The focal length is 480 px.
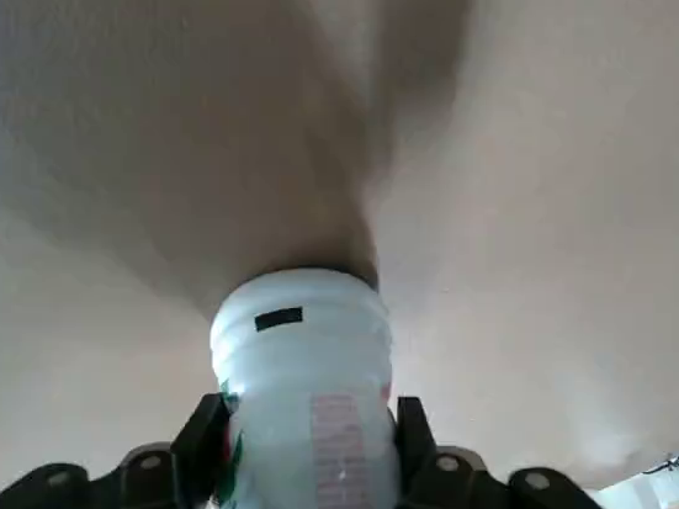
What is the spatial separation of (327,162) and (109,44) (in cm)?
5.2

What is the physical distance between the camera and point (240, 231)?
13.3 centimetres

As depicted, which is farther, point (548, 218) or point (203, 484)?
point (548, 218)

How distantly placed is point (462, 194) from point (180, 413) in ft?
0.603

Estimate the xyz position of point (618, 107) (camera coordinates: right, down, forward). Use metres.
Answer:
(0.067, -0.036, 0.115)

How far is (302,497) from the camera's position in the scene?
11.3 cm

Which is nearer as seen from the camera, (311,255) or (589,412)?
(311,255)

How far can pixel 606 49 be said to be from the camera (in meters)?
0.101

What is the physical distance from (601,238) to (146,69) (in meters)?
0.148

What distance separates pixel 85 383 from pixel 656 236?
22.7 cm

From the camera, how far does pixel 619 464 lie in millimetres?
637

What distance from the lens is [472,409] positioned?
309 millimetres

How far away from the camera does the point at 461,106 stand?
0.356 ft

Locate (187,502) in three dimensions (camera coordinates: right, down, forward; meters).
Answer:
(-0.036, 0.058, 0.111)

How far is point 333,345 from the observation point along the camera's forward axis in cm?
13.9

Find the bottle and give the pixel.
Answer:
(307, 388)

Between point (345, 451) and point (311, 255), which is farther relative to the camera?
point (311, 255)

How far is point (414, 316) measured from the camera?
18.9 cm
